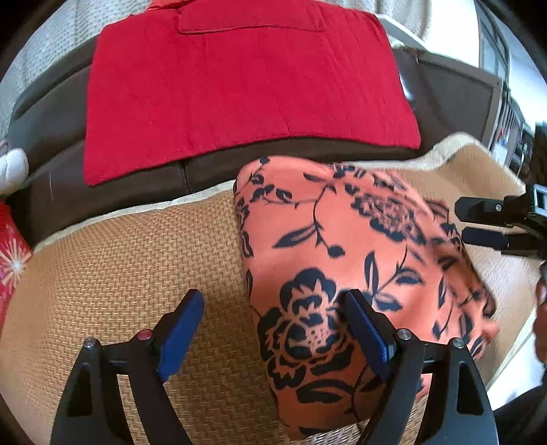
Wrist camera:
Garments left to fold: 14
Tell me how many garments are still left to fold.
14 garments
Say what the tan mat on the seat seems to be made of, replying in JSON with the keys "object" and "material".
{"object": "tan mat", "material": "woven straw or a similar fibre"}
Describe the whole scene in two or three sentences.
A piece of orange fabric with a dark flower pattern rests on a tan woven mat covering the seat of a dark sofa. A red cloth hangs over the sofa's backrest, and white lace-like edging shows along the top and side. Black gripper fingers reach in from the bottom and the right.
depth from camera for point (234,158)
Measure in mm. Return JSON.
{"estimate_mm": 396}
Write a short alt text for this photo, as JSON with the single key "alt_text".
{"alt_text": "An orange garment with a dark floral print lies on a tan woven mat over a dark sofa, with a red cloth draped behind it and black gripper fingers in front."}
